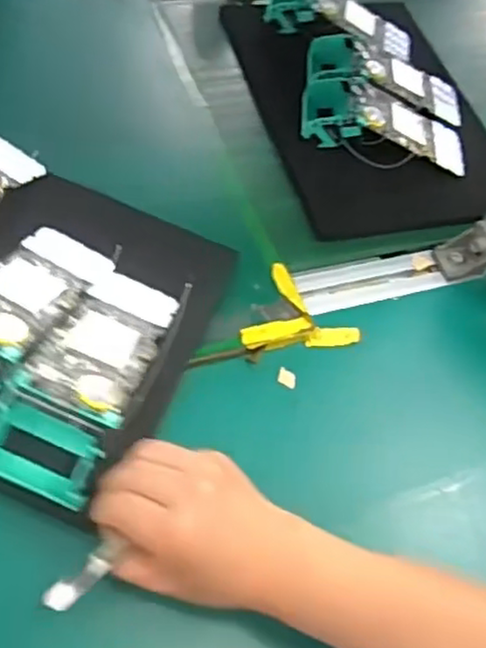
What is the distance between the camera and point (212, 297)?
0.560 meters

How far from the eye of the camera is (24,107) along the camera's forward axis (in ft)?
2.853

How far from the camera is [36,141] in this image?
0.882 meters

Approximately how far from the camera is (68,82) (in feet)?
2.744

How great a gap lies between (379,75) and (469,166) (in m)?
0.134

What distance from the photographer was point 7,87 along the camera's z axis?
859mm

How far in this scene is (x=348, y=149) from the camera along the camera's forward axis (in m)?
0.673

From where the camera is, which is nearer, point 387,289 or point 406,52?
point 387,289

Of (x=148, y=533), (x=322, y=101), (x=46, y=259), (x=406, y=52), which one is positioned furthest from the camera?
(x=406, y=52)

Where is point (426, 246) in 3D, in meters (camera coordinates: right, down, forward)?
(0.173, -0.075, 0.648)

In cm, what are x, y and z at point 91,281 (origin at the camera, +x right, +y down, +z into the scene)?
(-11.4, -3.3, 51.0)

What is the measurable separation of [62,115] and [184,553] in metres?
0.642

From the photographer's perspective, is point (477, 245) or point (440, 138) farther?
point (440, 138)

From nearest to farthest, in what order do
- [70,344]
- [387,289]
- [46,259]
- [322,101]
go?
[70,344] → [46,259] → [387,289] → [322,101]

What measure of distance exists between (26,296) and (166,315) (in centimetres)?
10.3

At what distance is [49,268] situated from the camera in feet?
1.659

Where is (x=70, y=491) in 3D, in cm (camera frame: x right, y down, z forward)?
(-10.5, 10.0, 42.4)

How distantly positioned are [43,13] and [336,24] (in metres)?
0.360

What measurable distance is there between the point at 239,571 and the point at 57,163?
0.638 meters

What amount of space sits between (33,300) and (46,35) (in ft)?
1.623

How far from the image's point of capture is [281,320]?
1.803 feet

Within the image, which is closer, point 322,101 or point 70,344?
point 70,344

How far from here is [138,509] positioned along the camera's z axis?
15.68 inches
